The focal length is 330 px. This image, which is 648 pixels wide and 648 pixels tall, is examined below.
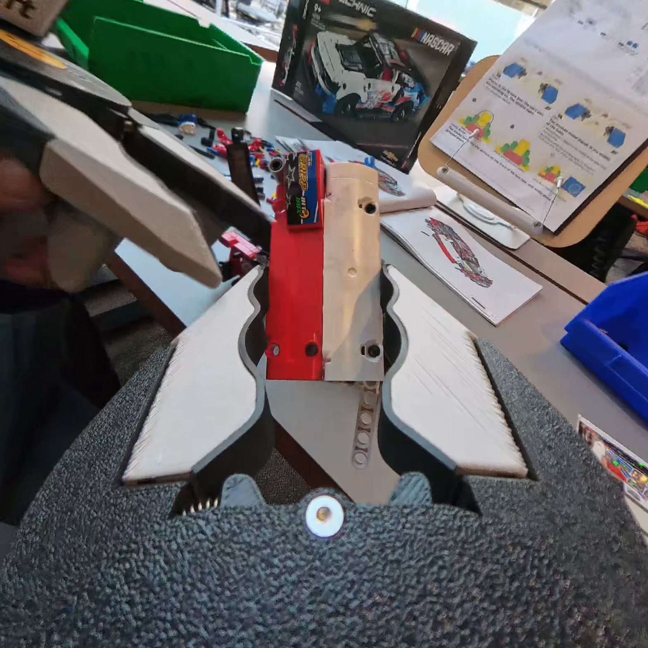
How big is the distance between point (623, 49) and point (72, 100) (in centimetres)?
82.6

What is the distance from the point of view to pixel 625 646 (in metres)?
0.043

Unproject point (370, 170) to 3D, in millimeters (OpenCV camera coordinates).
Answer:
(21, -71, 148)

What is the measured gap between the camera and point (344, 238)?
14.0 cm

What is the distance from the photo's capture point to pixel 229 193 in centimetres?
16.0

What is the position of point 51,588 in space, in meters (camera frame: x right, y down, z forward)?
(-0.038, 0.037, 0.050)

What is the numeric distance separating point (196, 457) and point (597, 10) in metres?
0.907

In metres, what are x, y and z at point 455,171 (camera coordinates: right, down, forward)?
(0.250, -0.291, 0.608)

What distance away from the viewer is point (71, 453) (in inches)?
2.62

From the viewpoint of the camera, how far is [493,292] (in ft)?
1.631

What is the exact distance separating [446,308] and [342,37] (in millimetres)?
683

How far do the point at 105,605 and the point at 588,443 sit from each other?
1.429ft

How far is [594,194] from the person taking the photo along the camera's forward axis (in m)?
0.550

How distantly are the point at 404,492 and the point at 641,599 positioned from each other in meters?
0.034

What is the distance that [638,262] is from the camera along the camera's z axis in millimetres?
3109

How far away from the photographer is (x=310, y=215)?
139 mm

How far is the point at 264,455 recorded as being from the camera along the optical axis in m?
0.079

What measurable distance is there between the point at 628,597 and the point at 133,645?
6.5cm
